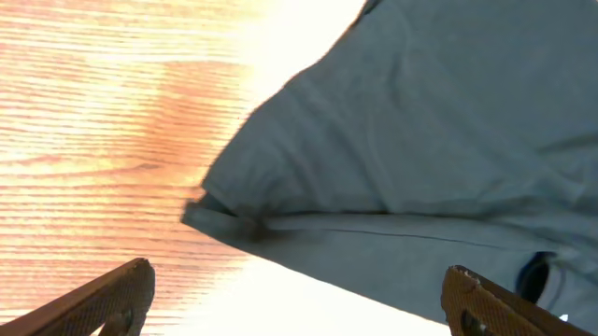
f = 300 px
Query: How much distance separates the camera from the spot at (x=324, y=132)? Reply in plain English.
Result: I'd estimate 10 in.
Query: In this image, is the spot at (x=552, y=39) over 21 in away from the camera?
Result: No
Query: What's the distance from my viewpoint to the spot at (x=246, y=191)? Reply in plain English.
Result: Close to 10 in.
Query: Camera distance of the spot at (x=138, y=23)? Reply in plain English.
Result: That's 9 in.
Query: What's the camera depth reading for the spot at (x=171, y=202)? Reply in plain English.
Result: 10 in from the camera.
